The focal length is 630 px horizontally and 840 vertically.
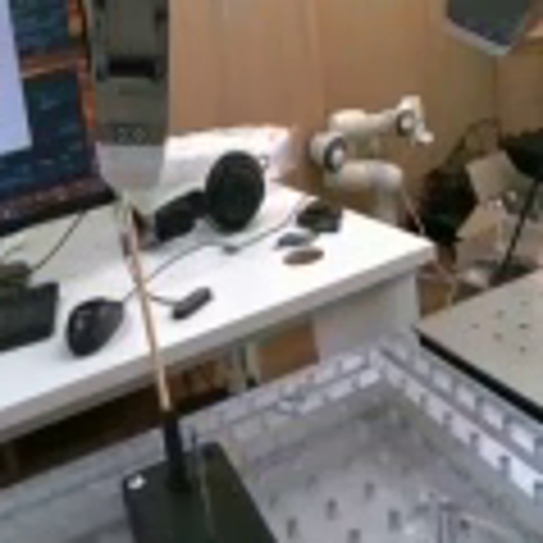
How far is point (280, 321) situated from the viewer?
0.81m

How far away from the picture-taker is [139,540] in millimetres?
362

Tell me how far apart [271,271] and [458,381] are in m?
0.47

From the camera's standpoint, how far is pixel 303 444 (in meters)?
0.42

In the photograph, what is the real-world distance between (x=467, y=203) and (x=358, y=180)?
58.6 cm

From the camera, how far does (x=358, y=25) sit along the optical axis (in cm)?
291.3

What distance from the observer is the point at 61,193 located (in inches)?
39.83

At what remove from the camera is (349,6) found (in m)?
2.88

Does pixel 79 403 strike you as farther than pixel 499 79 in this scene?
No

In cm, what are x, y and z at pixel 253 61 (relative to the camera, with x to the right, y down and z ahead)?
(-8.2, -69.4, 270.1)

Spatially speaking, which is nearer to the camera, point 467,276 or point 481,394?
point 481,394

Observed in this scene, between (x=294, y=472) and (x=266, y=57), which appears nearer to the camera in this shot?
(x=294, y=472)

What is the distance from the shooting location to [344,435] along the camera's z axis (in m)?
0.43

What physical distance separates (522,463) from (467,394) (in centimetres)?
7.1

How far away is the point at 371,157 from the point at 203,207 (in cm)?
203.8

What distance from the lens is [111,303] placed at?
31.85 inches

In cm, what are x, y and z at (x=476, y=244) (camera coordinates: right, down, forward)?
(71.6, -7.8, 229.2)

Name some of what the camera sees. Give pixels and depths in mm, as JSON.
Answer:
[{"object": "lit monitor", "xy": [25, 102], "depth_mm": 987}, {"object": "keyboard", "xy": [11, 321], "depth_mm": 861}]
